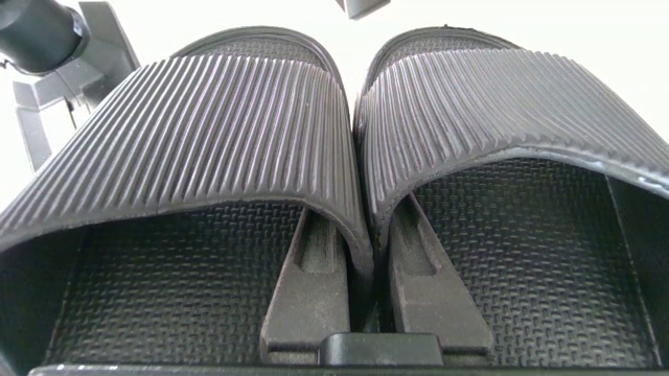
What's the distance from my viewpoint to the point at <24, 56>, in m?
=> 0.313m
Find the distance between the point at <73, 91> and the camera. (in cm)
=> 33.0cm
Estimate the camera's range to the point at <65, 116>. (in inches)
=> 12.9in
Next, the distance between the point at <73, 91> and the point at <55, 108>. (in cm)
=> 2.3cm
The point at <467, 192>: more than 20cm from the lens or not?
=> no
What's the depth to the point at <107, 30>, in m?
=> 0.346m
